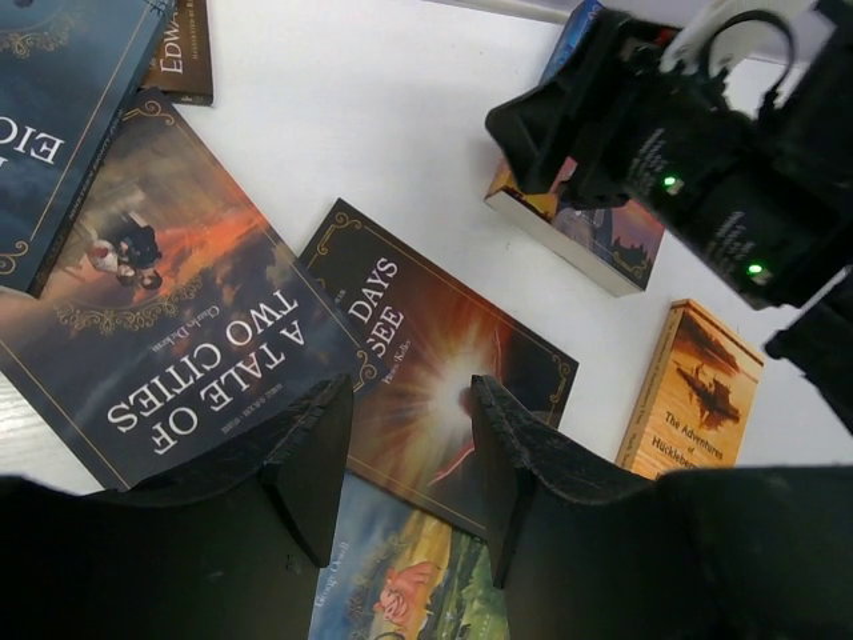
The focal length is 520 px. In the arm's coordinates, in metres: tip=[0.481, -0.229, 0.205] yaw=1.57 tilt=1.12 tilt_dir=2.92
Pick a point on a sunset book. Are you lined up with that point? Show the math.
Sunset book: pixel (179, 326)
Spot straight below the gripper: (301, 404)
Gap right in the picture ≈ -0.066 m
Gap up in the picture ≈ 0.039 m
Picture right, in the arm's axes = (cos(yaw), sin(yaw)) = (cos(1.57), sin(1.57)) = (0.001, 1.000)
Picture up, in the arm's axes = (-sin(yaw), cos(yaw)) = (-1.000, 0.001)
Move = gap right × picture right + gap up × picture up = -0.066 × (0.001, 1.000) + 0.039 × (-1.000, 0.001) = (-0.039, -0.066) m
New position = tip + move = (0.481, -0.229) + (-0.039, -0.066) = (0.442, -0.295) m
Distance to move = √((-0.039)² + (-0.066)²) = 0.077 m
Lined up (within 0.02 m)? 0.077 ≥ 0.02, so no
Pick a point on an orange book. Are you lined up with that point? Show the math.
Orange book: pixel (691, 410)
Spot straight below the gripper: (301, 404)
Gap right in the picture ≈ 0.323 m
Gap up in the picture ≈ -0.002 m
Picture right, in the arm's axes = (cos(yaw), sin(yaw)) = (cos(1.57), sin(1.57)) = (0.001, 1.000)
Picture up, in the arm's axes = (-sin(yaw), cos(yaw)) = (-1.000, 0.001)
Move = gap right × picture right + gap up × picture up = 0.323 × (0.001, 1.000) + (-0.002) × (-1.000, 0.001) = (0.002, 0.323) m
New position = tip + move = (0.481, -0.229) + (0.002, 0.323) = (0.483, 0.094) m
Distance to move = √(0.002² + 0.323²) = 0.323 m
Lined up (within 0.02 m)? 0.323 ≥ 0.02, so no
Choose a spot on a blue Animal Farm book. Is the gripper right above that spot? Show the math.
Blue Animal Farm book: pixel (75, 56)
Spot straight below the gripper: (301, 404)
Gap right in the picture ≈ -0.124 m
Gap up in the picture ≈ 0.173 m
Picture right, in the arm's axes = (cos(yaw), sin(yaw)) = (cos(1.57), sin(1.57)) = (0.001, 1.000)
Picture up, in the arm's axes = (-sin(yaw), cos(yaw)) = (-1.000, 0.001)
Move = gap right × picture right + gap up × picture up = -0.124 × (0.001, 1.000) + 0.173 × (-1.000, 0.001) = (-0.173, -0.124) m
New position = tip + move = (0.481, -0.229) + (-0.173, -0.124) = (0.308, -0.353) m
Distance to move = √((-0.173)² + (-0.124)²) = 0.213 m
Lined up (within 0.02 m)? 0.213 ≥ 0.02, so no
